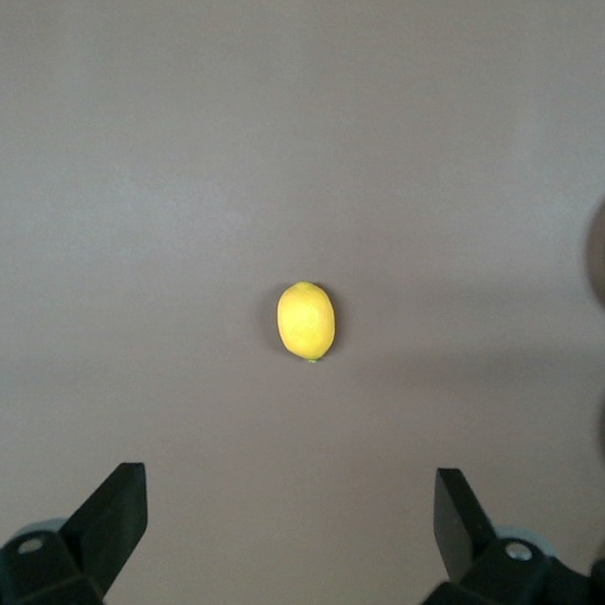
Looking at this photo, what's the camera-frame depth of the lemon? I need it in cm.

52.2

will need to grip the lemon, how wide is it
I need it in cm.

6.3

